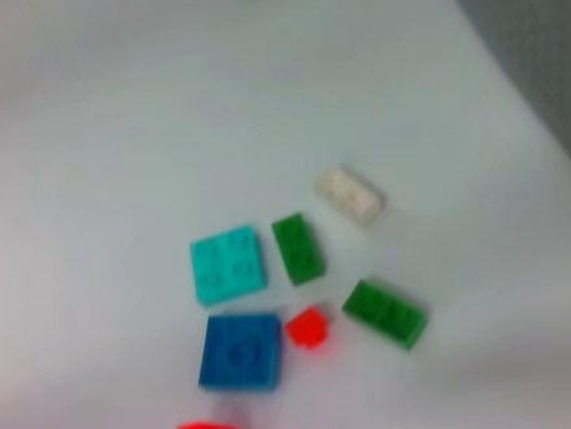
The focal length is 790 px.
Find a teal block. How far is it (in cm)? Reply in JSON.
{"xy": [228, 271], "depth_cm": 36.1}
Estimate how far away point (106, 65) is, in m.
0.48
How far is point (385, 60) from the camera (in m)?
0.42
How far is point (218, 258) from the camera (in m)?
0.37
